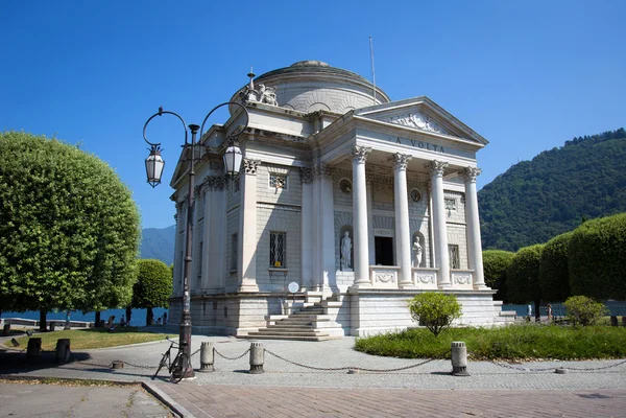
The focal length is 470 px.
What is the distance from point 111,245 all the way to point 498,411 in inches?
508

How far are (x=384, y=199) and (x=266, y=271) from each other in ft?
29.1

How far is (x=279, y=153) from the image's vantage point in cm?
2708

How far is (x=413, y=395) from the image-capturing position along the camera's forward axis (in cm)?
949

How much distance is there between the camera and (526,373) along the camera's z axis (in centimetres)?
1202

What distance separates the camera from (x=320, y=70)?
32.3m

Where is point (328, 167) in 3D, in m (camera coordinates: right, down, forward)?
(0.88, -2.40, 27.44)

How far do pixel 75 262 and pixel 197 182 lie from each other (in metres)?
17.3

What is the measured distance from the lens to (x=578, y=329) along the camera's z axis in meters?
18.3

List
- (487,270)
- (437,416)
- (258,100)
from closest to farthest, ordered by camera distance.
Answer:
(437,416) → (258,100) → (487,270)

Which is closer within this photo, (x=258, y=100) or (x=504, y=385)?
(x=504, y=385)

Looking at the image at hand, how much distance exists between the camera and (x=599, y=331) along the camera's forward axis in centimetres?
1722

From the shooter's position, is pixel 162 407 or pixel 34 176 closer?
pixel 162 407

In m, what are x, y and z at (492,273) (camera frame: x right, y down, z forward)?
(19.09, 6.81, 50.00)

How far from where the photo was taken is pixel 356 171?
79.2 ft

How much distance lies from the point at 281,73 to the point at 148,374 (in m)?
24.4

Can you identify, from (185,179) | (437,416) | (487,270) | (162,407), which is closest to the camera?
(437,416)

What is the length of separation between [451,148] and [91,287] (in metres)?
20.6

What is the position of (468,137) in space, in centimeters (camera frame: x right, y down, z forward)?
(935, -429, 2827)

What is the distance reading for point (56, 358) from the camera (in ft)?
53.3

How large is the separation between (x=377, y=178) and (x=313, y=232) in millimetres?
5581

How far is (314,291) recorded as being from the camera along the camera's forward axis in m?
25.9

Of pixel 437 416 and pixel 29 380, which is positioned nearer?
pixel 437 416
